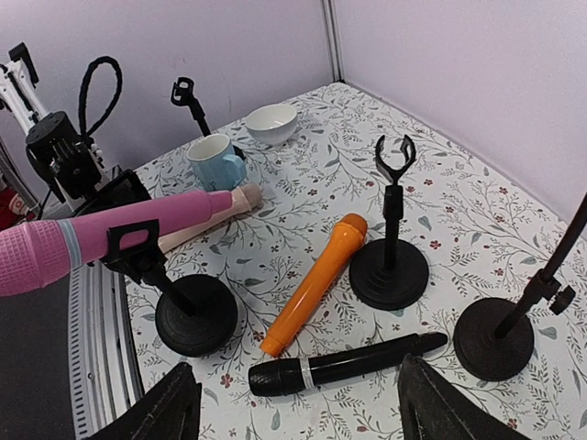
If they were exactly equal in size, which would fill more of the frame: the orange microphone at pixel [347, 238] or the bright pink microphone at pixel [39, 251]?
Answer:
the bright pink microphone
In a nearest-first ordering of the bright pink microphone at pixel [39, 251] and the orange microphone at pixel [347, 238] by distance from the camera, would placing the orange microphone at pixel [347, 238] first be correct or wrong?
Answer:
wrong
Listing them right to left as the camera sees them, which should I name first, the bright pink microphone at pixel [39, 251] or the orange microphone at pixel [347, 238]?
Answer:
the orange microphone
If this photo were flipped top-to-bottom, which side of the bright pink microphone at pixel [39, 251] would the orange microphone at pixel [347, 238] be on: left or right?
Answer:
right
